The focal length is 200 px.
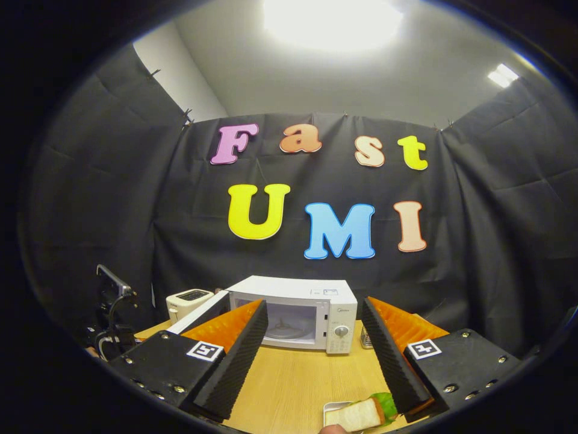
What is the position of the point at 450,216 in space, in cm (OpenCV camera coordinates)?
(87.5, -1.2, 78.3)

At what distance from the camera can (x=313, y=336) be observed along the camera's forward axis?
521 millimetres

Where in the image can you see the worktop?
[301,386]

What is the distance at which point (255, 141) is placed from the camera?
106.4 cm

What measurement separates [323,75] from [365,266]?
91.33 inches

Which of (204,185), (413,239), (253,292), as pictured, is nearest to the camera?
(253,292)

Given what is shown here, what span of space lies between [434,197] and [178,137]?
1689mm

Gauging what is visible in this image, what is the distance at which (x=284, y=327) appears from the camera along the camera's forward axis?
0.564 metres

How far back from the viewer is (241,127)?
110.0cm

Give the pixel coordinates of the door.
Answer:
(195,313)

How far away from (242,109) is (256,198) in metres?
2.278

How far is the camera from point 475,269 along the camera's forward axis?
0.590 m

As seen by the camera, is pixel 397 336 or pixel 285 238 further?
pixel 285 238

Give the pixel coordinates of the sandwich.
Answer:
(361,412)

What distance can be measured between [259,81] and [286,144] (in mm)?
1730

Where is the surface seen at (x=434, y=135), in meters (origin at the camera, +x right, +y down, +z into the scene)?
(0.972, -0.655, 0.939)

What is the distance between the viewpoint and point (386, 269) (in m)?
0.813

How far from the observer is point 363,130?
101.6cm

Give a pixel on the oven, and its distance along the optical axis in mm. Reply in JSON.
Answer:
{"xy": [313, 310], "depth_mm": 543}

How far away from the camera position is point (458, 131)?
748 mm

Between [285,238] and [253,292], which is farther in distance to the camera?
[285,238]
